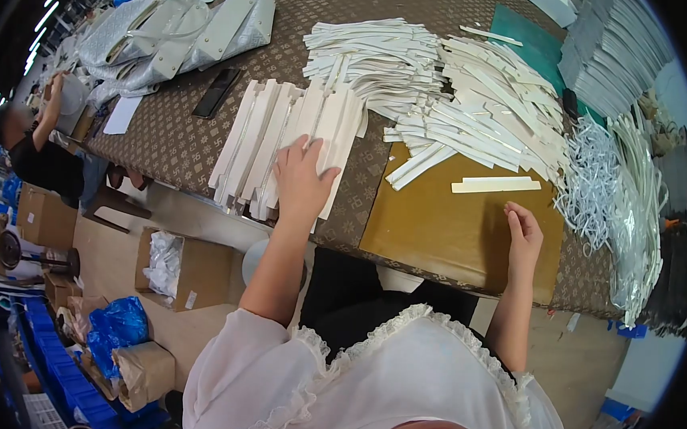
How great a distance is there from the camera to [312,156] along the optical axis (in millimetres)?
359

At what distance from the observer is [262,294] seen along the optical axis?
33.8cm

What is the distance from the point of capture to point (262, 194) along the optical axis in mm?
411

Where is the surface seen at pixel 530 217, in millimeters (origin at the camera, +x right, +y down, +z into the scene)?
(311, 6, 323)

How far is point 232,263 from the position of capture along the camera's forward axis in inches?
48.32

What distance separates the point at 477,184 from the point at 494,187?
0.039 metres

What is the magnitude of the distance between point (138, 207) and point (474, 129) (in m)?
2.095

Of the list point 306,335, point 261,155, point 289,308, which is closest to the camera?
point 306,335

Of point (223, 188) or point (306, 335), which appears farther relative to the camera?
point (223, 188)

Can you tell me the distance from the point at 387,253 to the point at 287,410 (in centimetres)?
31.2

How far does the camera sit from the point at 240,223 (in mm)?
1277

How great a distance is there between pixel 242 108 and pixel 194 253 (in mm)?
734

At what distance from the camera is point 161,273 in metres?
0.882

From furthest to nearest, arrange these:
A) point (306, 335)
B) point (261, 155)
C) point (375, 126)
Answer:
point (375, 126) → point (261, 155) → point (306, 335)

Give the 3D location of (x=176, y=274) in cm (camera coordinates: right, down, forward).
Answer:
(-74.0, 27.1, 88.8)

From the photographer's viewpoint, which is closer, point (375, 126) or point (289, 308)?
point (289, 308)

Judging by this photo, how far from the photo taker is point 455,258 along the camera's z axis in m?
0.396

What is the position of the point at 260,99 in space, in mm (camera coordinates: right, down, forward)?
(-156, -217, 410)

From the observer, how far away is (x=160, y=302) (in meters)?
0.808

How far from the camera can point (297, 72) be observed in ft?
1.693

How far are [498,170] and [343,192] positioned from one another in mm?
323

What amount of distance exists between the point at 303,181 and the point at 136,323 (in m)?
1.820

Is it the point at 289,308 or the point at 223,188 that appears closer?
the point at 289,308
